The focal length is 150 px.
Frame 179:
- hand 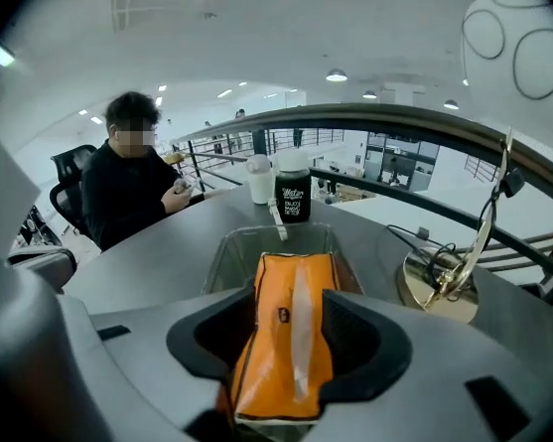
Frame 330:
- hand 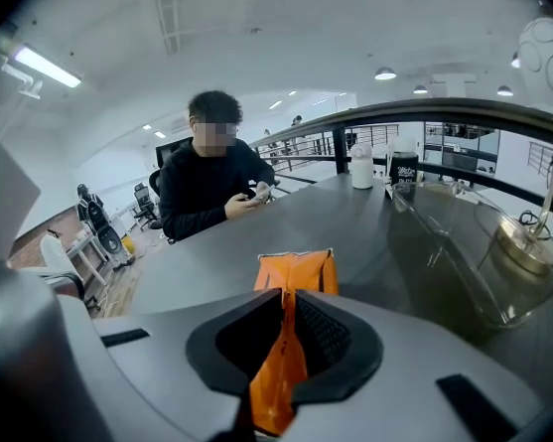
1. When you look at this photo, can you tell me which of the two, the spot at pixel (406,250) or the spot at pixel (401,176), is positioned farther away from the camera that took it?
spot at pixel (401,176)
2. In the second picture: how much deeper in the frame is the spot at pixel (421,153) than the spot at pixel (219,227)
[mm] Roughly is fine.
3623
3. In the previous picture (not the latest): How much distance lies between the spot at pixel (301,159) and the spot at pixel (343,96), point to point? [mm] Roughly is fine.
6543
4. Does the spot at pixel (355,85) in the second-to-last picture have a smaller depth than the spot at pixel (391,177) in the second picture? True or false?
False.
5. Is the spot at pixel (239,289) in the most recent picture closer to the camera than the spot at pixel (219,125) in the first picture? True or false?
True.
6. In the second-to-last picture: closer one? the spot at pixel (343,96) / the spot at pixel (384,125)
spot at pixel (384,125)
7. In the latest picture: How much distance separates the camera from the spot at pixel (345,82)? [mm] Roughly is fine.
3053
